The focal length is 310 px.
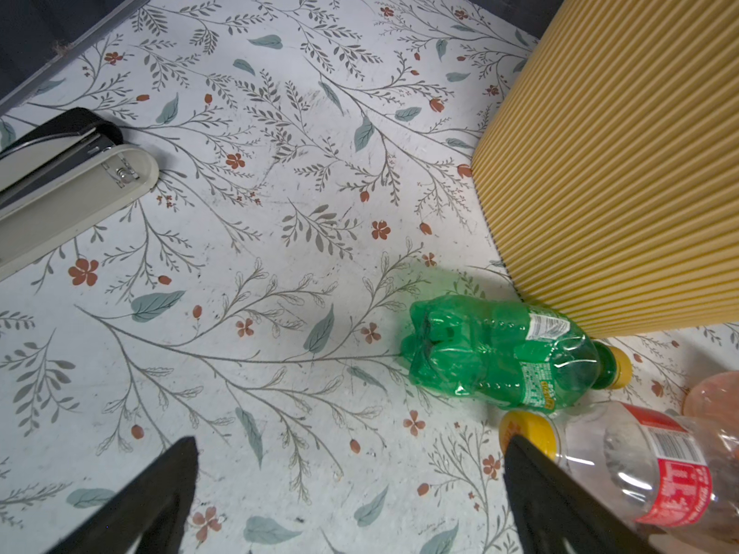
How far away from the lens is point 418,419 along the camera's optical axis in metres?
0.213

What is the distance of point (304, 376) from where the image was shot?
0.205 metres

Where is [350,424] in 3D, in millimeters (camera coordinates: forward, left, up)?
(202, 13, -90)

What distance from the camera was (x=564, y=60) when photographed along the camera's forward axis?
189 mm

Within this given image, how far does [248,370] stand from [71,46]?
37.2cm

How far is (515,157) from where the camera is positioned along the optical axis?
238mm

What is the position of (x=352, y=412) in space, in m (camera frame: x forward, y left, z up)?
(0.205, 0.012, -0.084)

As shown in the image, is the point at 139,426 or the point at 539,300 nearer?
the point at 139,426

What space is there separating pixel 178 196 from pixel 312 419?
0.180 meters

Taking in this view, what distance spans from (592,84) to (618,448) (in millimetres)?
185

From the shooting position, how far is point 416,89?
1.044 feet

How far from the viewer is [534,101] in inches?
8.50

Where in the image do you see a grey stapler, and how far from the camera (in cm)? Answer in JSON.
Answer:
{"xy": [15, 206], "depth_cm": 16.4}

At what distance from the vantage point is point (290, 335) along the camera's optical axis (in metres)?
0.211

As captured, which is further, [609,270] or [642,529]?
[642,529]

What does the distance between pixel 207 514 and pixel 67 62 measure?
33.7 cm

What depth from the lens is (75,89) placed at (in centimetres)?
23.3

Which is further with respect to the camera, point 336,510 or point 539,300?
point 539,300
